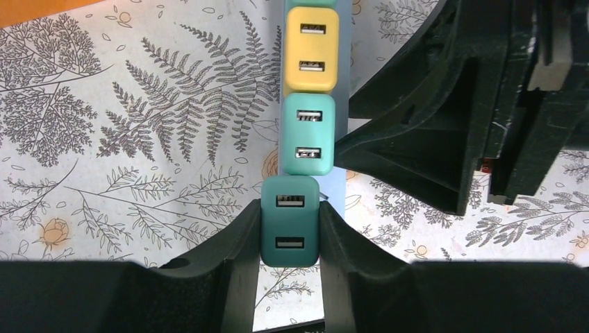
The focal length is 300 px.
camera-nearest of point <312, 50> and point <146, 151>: point <312, 50>
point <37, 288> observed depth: 3.2 cm
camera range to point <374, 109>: 19.0 cm
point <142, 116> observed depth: 21.1 cm
